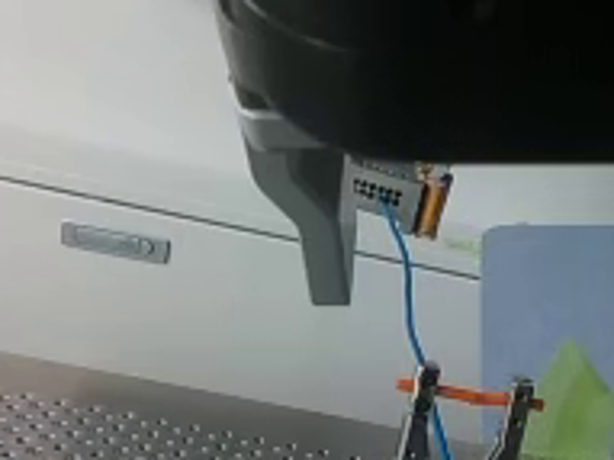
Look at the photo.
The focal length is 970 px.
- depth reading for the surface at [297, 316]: 111 cm.
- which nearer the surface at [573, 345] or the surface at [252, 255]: The surface at [573, 345].
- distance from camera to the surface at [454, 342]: 109 cm.
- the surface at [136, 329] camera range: 113 cm.
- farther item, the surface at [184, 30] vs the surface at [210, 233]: The surface at [184, 30].
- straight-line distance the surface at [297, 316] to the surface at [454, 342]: 18 cm.
